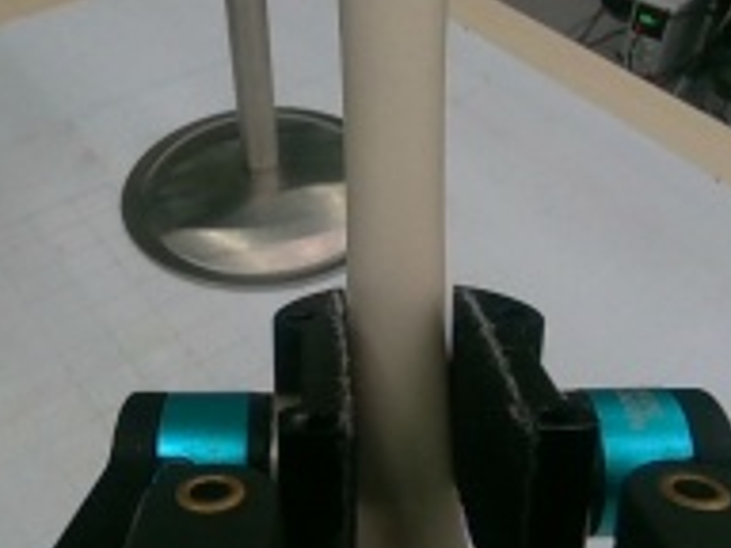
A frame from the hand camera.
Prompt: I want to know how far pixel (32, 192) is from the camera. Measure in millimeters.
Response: Roughly 436 millimeters from the viewpoint.

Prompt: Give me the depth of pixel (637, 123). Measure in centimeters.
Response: Depth: 49.4 centimeters.

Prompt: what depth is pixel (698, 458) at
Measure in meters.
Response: 0.077 meters or so.

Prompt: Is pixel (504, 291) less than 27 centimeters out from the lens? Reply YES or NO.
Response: NO

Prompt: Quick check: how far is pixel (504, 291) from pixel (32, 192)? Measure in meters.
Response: That's roughly 0.252 meters.

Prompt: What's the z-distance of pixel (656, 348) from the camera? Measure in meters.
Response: Its depth is about 0.367 meters.

